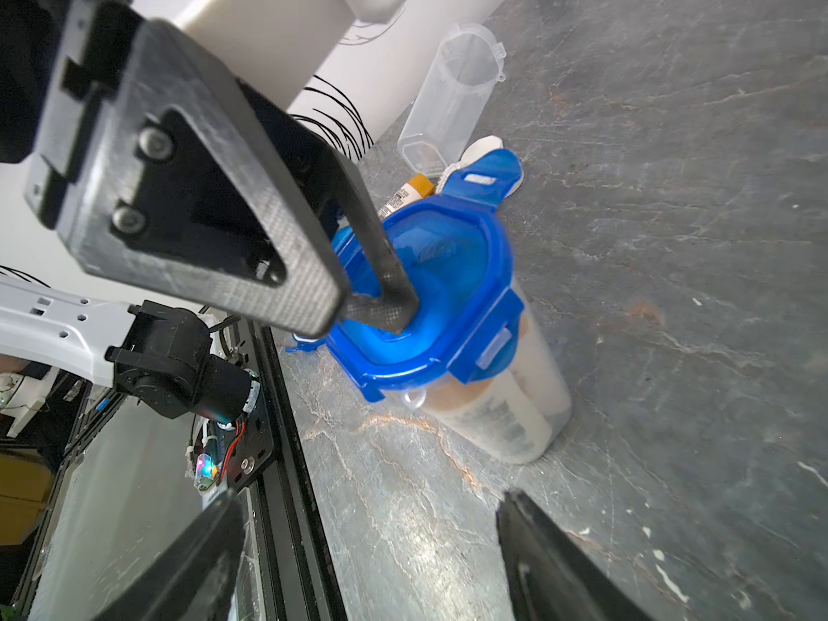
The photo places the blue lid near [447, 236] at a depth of 14 centimeters.
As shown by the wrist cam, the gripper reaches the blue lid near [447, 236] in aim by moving up.
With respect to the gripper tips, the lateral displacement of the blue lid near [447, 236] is 3 centimeters to the right.
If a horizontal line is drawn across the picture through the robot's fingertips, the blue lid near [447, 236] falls above it.
